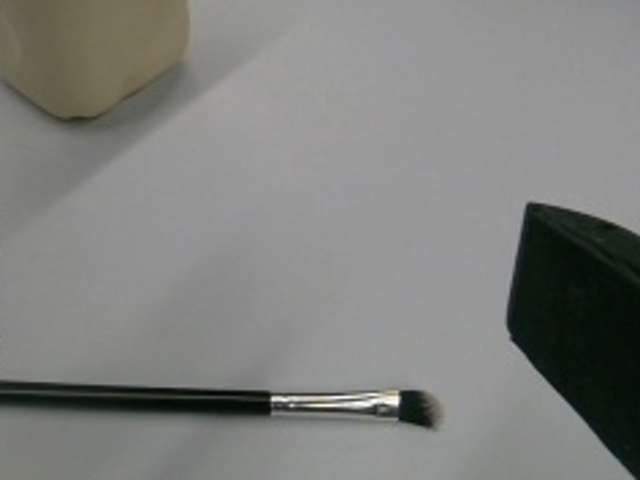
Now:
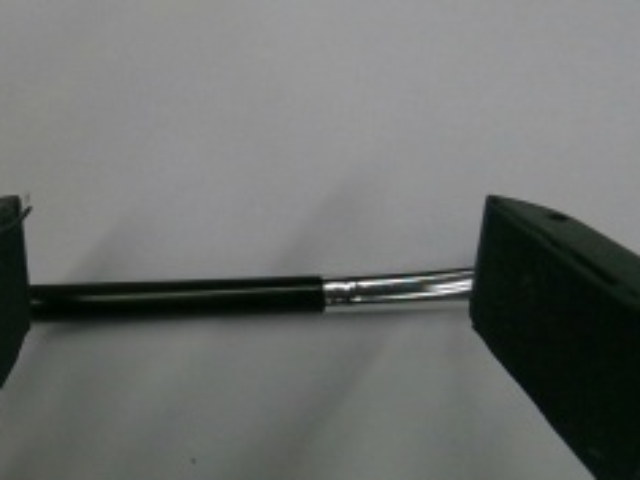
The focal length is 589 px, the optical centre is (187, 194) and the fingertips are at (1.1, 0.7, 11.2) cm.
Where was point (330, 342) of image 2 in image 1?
[279, 436]
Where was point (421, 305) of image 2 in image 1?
[345, 415]
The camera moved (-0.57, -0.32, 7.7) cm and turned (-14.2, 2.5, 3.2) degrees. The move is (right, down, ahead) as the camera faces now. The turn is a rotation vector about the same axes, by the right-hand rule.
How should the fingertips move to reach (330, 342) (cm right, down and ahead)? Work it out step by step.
Same point in image 1: (279, 436)
Lens distortion: small
Corrected for the turn = (279, 436) rotated by (14.2, -2.5, -3.2) degrees = (256, 273)
Disparity in x = 256 - 330 = -74 px
Pixels from centre = 256 - 187 = 69 px
Depth = (focal length × move right - pixels from centre × move ahead) / disparity = (589 × (-0.57) - 69 × 7.7) / (-74) = (-335.73 - 531.3) / (-74) = -867.03 / (-74) = 11.7 cm
Right of the camera = (x - centre x) × depth / focal length = (330 - 187) × 11.7 / 589 = 2.8 cm
Down from the camera = (y - centre y) × depth / focal length = (342 - 194) × 11.7 / 589 = 2.9 cm
From the fingertips = (right, down, depth) - fingertips = (2.8, 2.9, 11.7) - (1.1, 0.7, 11.2) = (1.7, 2.2, 0.5) cm
Between the fingers? no
